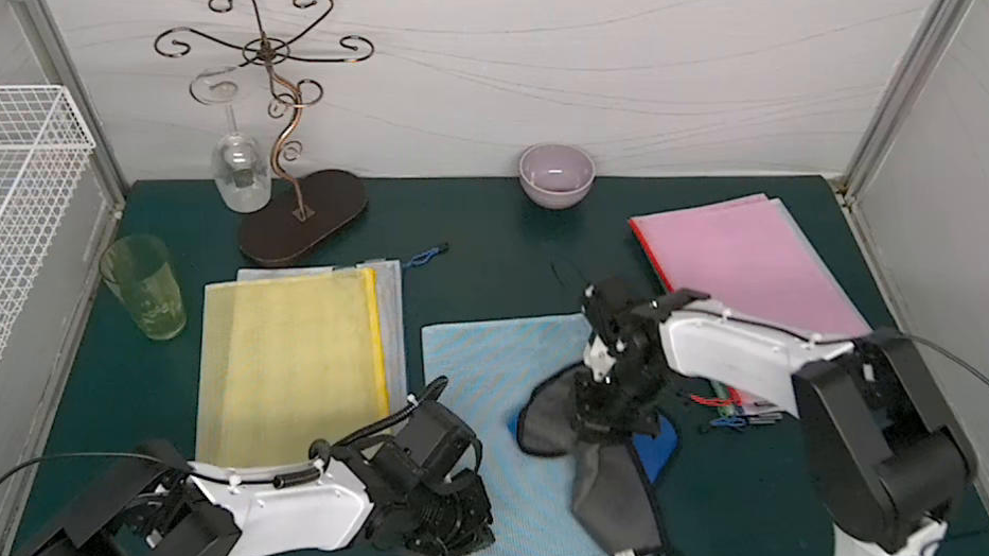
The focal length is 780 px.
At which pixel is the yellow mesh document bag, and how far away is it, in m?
(288, 366), 1.023 m
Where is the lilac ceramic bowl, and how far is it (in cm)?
(551, 177), 121.4 cm
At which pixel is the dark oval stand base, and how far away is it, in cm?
(301, 218), 118.2 cm
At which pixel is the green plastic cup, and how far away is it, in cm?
(146, 283), 96.6 cm
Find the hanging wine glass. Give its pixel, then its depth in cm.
(244, 178), 95.3 cm
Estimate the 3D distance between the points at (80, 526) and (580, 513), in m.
0.571
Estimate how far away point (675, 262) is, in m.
1.141
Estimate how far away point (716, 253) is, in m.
1.153
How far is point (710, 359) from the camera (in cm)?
66.9
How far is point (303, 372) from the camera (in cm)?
103.2
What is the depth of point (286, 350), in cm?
104.0
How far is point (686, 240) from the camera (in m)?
1.169
